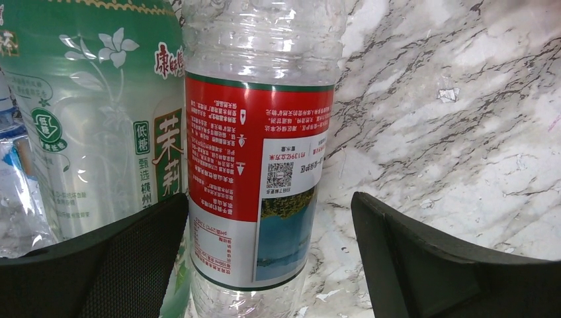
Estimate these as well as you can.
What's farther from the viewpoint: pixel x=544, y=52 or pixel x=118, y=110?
Pixel x=544, y=52

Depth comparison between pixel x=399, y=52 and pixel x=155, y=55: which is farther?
Pixel x=399, y=52

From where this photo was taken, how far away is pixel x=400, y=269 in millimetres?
92 mm

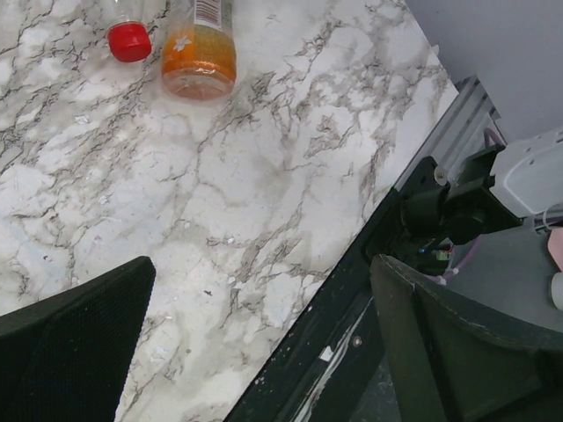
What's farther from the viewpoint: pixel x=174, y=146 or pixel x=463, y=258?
Pixel x=463, y=258

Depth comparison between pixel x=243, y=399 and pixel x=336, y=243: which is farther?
Pixel x=336, y=243

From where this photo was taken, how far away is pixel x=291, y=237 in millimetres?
410 mm

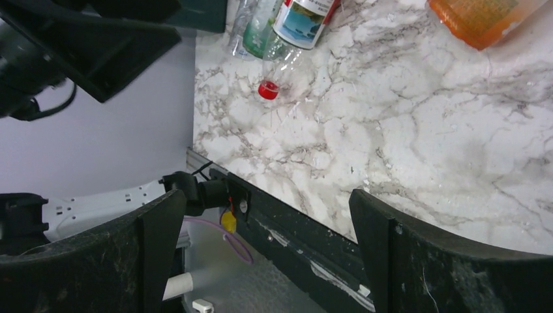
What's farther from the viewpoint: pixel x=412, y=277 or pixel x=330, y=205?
Pixel x=330, y=205

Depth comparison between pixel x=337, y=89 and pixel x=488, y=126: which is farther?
Pixel x=337, y=89

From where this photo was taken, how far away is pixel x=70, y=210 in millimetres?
465 mm

